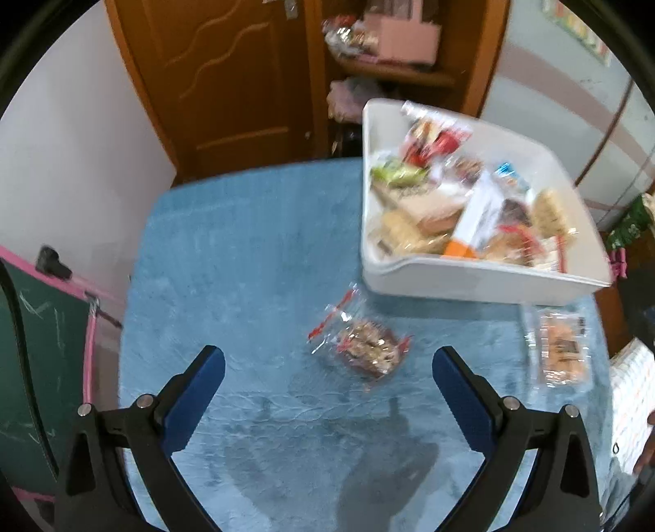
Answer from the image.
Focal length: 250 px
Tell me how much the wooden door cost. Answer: I can't tell the door's price from the photo.
Would you say the wooden door at column 229, row 81 is behind the white bin at column 470, row 281, depth-wise, from the camera's view? Answer: yes
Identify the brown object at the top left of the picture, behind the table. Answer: It is a wooden door with carved panels.
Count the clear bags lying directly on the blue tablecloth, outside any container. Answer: Two bags.
